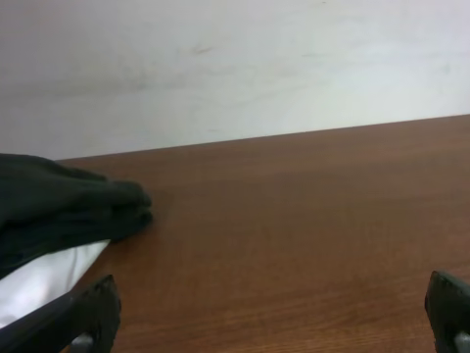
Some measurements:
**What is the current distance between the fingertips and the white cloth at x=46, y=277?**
11.2 in

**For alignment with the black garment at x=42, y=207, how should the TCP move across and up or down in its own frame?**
left 8.1 in, down 3.0 in

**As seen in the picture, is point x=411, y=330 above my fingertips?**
no

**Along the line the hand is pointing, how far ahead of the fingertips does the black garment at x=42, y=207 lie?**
6.6 in

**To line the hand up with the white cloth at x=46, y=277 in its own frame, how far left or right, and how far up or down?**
left 8.1 in, down 5.3 in

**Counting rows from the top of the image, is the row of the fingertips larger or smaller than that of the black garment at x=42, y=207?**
larger

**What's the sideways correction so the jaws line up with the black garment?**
left 8.1 in

